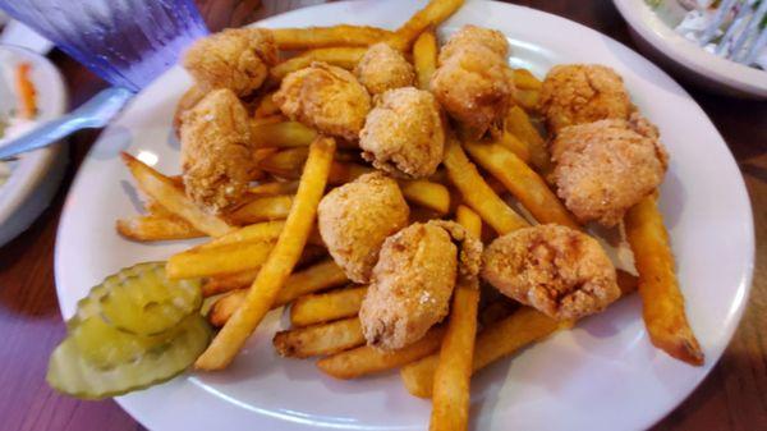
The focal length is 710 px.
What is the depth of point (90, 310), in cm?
27.5
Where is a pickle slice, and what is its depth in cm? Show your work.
Position in the image: (128, 372)
Edge pixels: (49, 383), (207, 343)
Apparent size = √((207 - 49)² + (383 - 343)²) = 163 px
Actual size ≈ 6.1 cm
Depth = focal length · actual size / apparent size = 710 · 6.1 / 163 = 26.6 cm
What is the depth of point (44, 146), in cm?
35.6
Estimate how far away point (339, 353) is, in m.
0.27
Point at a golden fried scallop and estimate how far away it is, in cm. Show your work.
Position in the image: (552, 271)
Edge pixels: (483, 253), (619, 289)
Apparent size = √((619 - 483)² + (289 - 253)²) = 141 px
Actual size ≈ 4.9 cm
Depth = focal length · actual size / apparent size = 710 · 4.9 / 141 = 24.7 cm
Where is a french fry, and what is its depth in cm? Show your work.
Position in the image: (497, 340)
Edge pixels: (405, 384), (635, 279)
Apparent size = √((635 - 405)² + (384 - 279)²) = 253 px
Actual size ≈ 9.4 cm
Depth = focal length · actual size / apparent size = 710 · 9.4 / 253 = 26.4 cm
